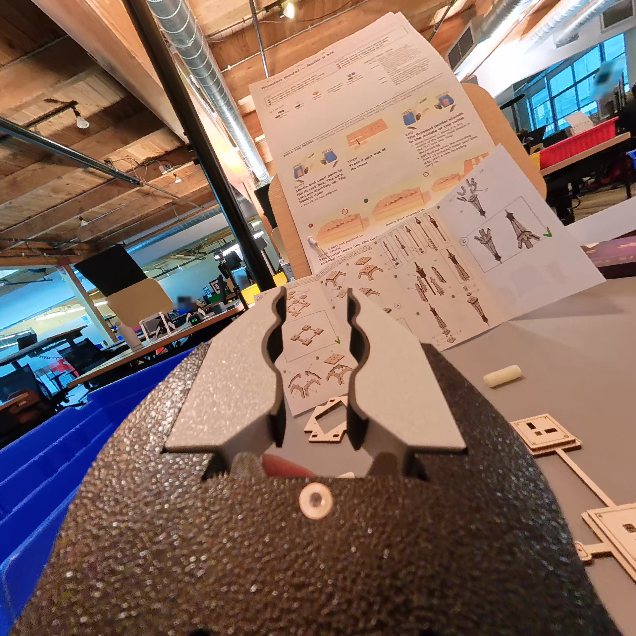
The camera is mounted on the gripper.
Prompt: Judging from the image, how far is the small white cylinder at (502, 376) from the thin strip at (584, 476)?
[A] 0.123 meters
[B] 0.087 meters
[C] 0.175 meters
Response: B

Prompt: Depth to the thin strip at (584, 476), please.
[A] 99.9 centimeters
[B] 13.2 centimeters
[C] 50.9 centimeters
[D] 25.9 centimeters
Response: B

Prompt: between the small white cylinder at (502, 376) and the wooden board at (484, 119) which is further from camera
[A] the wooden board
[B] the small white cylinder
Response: A

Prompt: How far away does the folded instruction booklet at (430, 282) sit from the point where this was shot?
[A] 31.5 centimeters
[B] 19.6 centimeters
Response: A

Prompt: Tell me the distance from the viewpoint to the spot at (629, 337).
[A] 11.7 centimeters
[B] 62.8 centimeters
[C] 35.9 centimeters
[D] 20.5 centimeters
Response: D

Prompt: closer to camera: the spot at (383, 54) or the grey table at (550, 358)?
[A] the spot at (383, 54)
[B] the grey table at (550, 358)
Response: B

